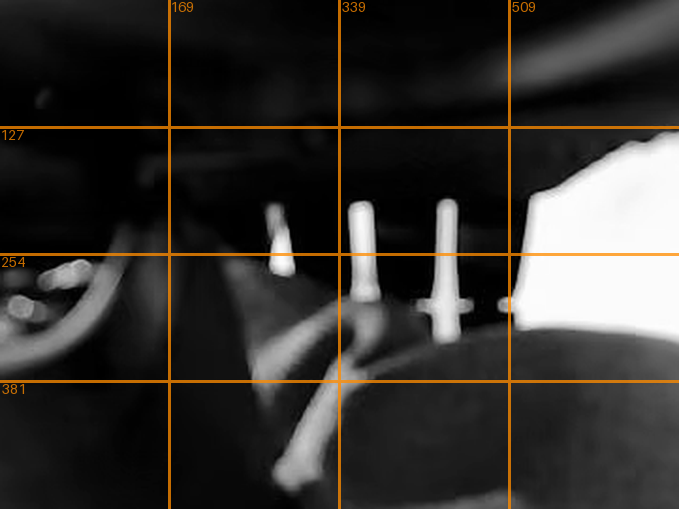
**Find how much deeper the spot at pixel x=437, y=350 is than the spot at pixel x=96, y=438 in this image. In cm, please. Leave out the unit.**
3.9

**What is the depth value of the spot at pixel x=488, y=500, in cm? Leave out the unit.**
9.4

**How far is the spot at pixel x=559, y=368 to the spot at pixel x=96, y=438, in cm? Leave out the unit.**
7.8

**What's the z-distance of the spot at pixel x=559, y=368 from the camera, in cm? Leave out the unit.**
10.2

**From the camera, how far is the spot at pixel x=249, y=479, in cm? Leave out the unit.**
8.2

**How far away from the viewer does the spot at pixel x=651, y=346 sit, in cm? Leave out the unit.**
10.4

